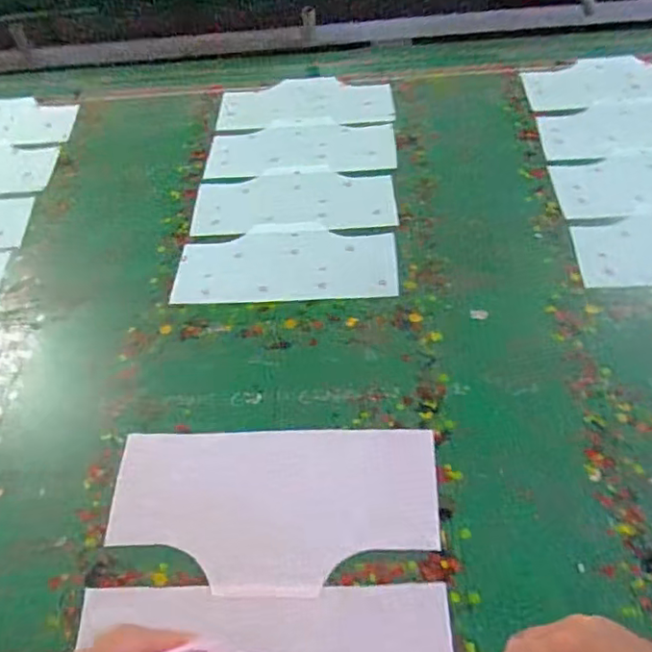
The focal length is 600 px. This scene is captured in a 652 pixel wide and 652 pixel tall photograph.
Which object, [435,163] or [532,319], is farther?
[435,163]

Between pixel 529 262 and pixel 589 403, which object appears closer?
pixel 589 403

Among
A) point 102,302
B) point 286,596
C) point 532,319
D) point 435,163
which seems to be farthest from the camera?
point 435,163

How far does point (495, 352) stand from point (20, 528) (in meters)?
0.544

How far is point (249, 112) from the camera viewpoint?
0.975 m

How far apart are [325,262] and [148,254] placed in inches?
9.69

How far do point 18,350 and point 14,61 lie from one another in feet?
2.913

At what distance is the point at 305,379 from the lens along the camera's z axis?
0.676 meters

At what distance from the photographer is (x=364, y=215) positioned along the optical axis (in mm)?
810

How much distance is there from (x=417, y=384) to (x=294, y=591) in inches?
9.83

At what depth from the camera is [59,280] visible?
79.4 centimetres

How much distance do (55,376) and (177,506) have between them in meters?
0.243

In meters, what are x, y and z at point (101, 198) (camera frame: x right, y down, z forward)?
(-0.329, -0.187, 0.873)

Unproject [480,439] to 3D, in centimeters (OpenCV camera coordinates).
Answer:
(16.0, 11.8, 61.6)

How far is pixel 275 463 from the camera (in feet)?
2.002

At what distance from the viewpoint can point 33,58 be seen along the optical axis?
129.8cm

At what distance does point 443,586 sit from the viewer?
1.751ft

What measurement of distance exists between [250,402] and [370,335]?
0.161m

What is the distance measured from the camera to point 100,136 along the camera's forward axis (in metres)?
0.971

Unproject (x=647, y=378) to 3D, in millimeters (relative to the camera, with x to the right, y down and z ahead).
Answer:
(347, 57, 643)

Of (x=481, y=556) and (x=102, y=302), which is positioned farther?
(x=102, y=302)

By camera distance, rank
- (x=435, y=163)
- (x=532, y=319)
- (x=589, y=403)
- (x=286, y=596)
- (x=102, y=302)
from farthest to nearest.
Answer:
(x=435, y=163) > (x=102, y=302) > (x=532, y=319) > (x=589, y=403) > (x=286, y=596)

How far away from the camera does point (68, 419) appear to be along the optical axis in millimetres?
683
